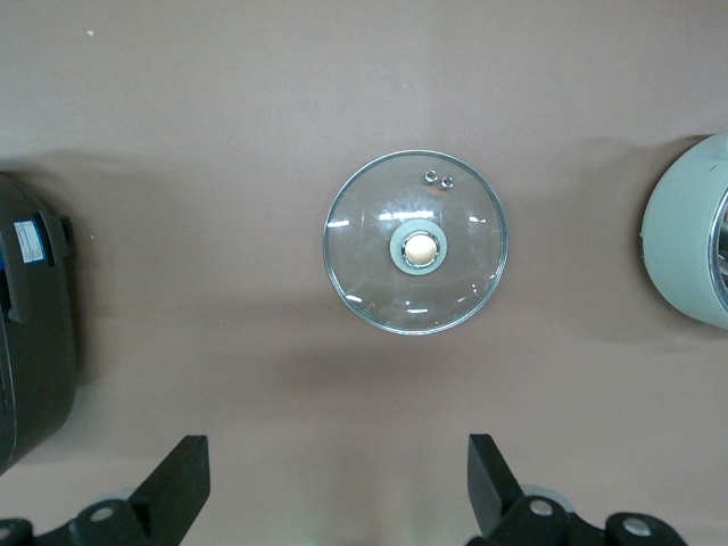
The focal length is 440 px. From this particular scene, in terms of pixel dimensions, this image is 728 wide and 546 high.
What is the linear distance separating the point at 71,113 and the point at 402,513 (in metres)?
0.70

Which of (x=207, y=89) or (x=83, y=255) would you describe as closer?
(x=207, y=89)

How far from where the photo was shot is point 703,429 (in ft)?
2.06

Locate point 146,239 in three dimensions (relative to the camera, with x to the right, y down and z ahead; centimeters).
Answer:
(-28.6, -5.0, 56.6)

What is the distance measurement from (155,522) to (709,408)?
0.75 meters

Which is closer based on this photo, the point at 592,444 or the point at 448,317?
the point at 448,317

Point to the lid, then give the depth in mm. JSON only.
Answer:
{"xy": [414, 242], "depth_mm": 536}

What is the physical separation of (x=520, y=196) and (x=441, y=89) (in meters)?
0.17

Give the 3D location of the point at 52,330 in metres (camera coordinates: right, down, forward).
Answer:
(-0.366, 0.061, 0.508)

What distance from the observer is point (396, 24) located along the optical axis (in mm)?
522

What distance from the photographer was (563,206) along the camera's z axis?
56.7cm

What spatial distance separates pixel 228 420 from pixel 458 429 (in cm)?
32.5

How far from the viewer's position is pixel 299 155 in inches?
21.63

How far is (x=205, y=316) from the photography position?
58.7cm

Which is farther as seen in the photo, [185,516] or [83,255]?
[83,255]

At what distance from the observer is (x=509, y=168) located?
1.826 feet

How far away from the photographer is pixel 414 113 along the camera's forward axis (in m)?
0.54

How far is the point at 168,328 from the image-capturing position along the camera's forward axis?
0.59 metres
